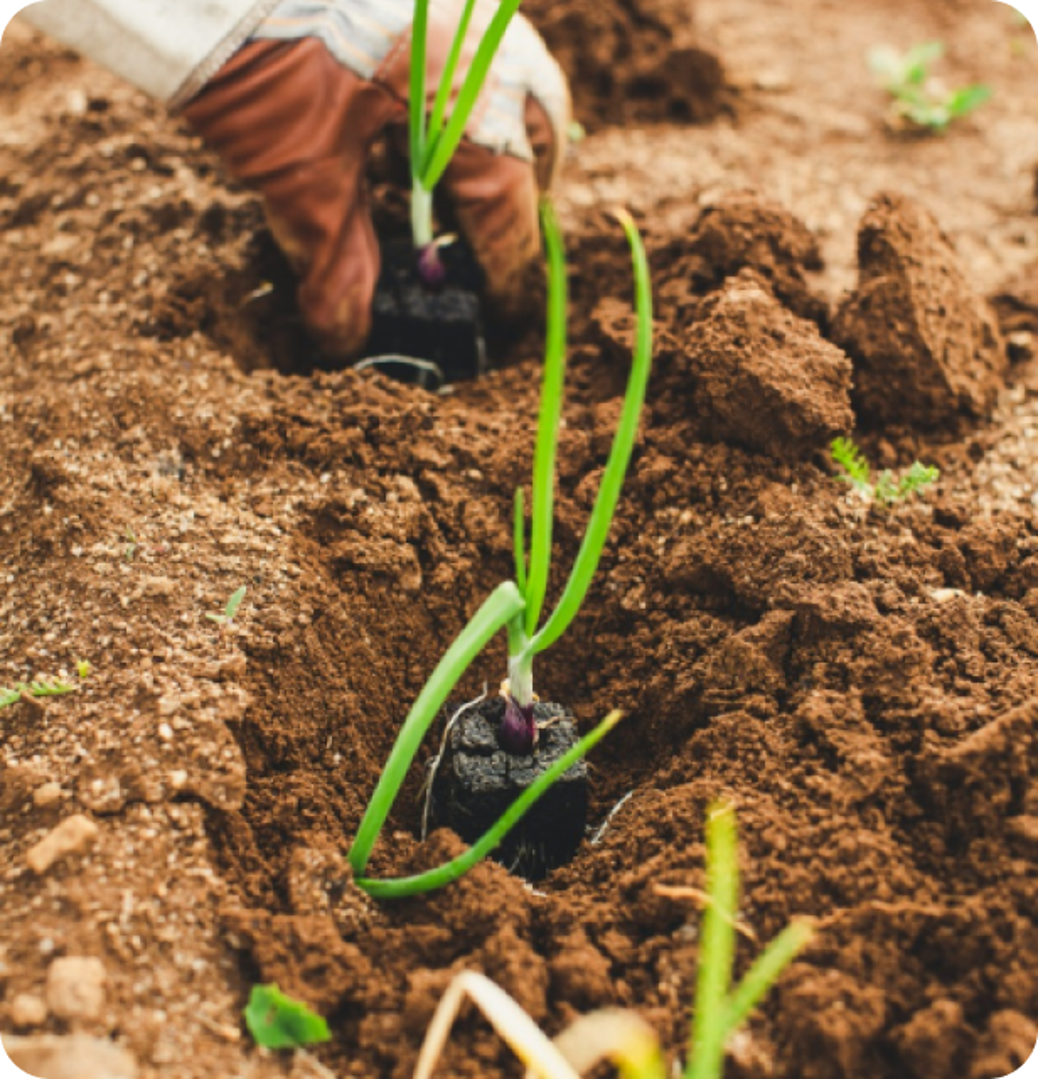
range to the green sprout in soil at pixel 524,592 (inches): 18.4
closer to camera (the soil mound at pixel 917,322 vs the curved green stem at pixel 615,454): curved green stem
point-to-point distance the green sprout in soil at pixel 524,592–the curved green stem at pixel 615,454 (inches): 2.1
front-most of point 858,336, point 1011,911: point 1011,911
